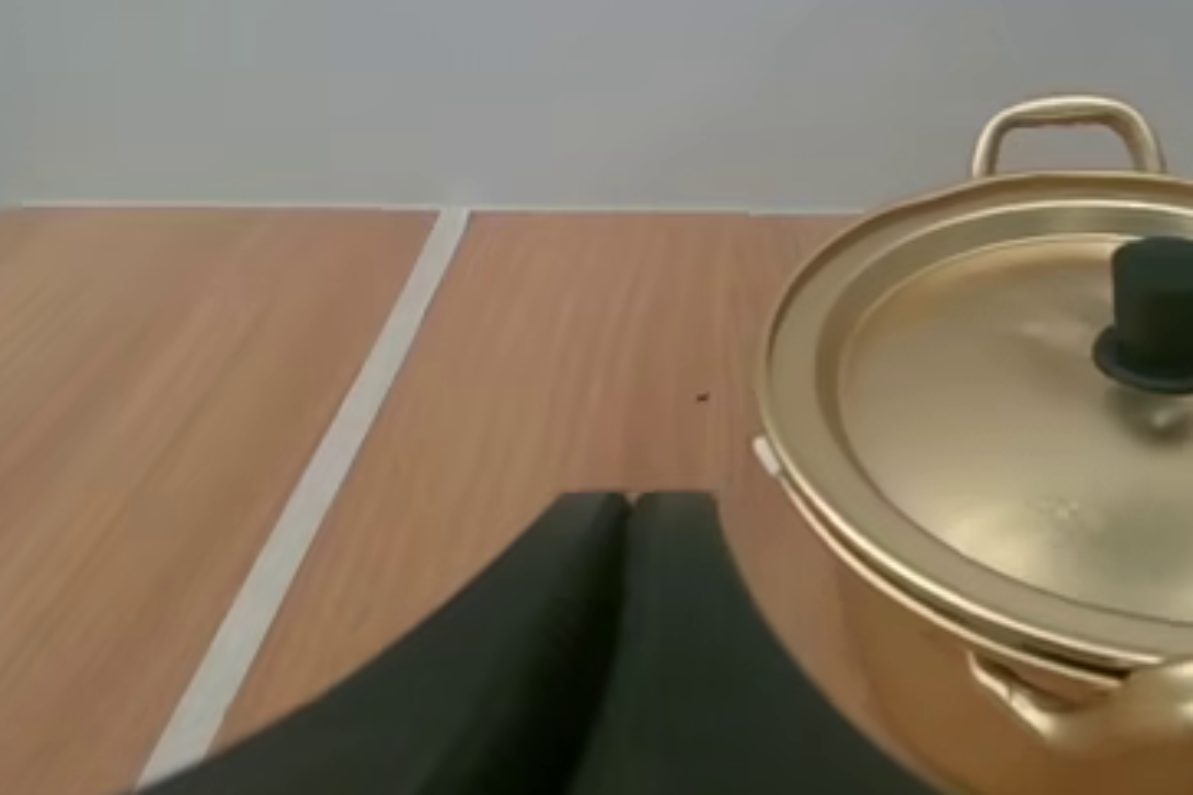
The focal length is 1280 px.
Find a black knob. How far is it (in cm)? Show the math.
Location: (1161, 346)
Opposite edges: (1161, 238), (1161, 392)
Apparent span = 392 - 238 = 154 px
Actual span ≈ 3.2 cm
Depth = focal length × actual span / apparent span = 1280 × 3.2 / 154 = 26.6 cm
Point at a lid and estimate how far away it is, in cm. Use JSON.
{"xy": [1138, 412], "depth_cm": 25.7}
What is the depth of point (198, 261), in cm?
46.5
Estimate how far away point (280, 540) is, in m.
0.337
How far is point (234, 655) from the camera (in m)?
0.303
